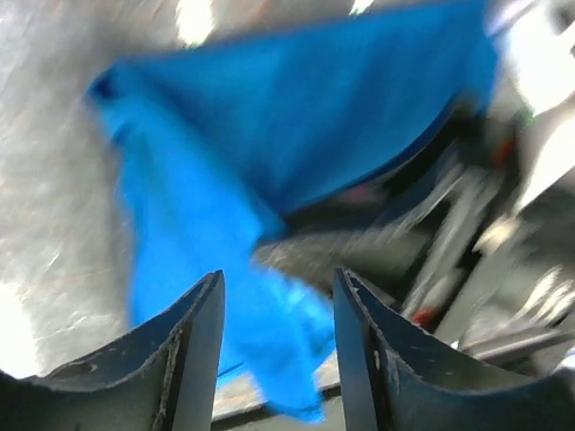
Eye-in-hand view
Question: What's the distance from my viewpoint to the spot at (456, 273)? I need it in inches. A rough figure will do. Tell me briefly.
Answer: The estimated depth of the spot at (456, 273) from the camera is 7 inches.

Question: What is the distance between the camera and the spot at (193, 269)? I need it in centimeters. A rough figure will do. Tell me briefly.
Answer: Along the camera's viewing axis, the spot at (193, 269) is 26 centimeters out.

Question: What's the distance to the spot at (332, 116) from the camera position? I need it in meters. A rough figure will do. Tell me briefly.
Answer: Measured from the camera, the spot at (332, 116) is 0.25 meters away.

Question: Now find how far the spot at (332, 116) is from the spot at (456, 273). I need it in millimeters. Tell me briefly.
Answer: The distance separating the spot at (456, 273) and the spot at (332, 116) is roughly 108 millimeters.

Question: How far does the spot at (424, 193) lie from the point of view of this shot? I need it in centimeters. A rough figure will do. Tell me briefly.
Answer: Along the camera's viewing axis, the spot at (424, 193) is 17 centimeters out.

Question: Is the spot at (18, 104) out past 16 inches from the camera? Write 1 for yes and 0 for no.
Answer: 0

